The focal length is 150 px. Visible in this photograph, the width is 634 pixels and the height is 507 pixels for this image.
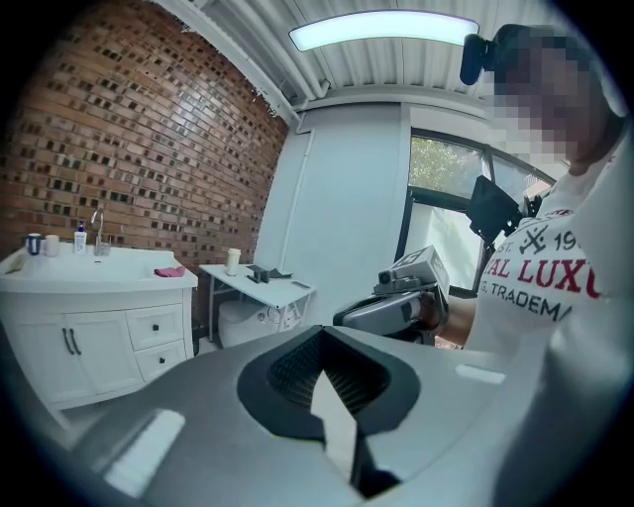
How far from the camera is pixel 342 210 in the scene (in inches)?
62.45

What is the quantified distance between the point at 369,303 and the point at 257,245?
196.2 cm

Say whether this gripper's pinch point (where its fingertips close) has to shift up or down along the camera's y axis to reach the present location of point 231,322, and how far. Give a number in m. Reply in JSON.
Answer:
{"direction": "down", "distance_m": 0.494}

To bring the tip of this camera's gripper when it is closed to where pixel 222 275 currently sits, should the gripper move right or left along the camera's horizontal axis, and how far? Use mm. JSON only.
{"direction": "left", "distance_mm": 755}

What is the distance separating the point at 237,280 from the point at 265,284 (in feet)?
0.72

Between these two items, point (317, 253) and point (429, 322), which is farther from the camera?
point (317, 253)

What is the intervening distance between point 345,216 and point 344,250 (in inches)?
14.40

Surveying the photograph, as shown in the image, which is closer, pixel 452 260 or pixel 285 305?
pixel 285 305

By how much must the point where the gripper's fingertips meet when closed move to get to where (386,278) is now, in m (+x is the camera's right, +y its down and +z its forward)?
(0.094, -0.009, 0.102)

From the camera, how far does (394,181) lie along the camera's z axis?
1.42m

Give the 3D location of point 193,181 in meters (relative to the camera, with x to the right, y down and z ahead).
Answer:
(-1.136, -0.616, 1.048)

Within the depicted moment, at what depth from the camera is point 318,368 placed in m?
0.10

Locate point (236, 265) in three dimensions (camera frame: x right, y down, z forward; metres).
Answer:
(-0.664, 0.132, 1.104)

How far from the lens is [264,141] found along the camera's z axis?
1742 millimetres

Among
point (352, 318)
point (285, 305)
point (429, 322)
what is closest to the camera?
point (352, 318)

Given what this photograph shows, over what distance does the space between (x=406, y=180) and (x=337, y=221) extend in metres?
0.88

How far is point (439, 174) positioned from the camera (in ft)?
4.25

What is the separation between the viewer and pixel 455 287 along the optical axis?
112.7 cm

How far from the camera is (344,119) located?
1.78m

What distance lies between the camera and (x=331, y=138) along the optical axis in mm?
1793

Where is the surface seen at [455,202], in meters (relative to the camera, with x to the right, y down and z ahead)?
(1.440, -0.498, 1.214)

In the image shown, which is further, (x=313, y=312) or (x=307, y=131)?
(x=307, y=131)

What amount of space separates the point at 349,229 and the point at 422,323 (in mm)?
1419

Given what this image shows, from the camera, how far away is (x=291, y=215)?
70.67 inches

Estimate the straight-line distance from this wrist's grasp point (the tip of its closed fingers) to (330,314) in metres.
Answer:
1.48

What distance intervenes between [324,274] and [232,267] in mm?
884

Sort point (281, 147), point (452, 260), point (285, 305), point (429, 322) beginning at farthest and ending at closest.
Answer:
point (281, 147), point (452, 260), point (285, 305), point (429, 322)
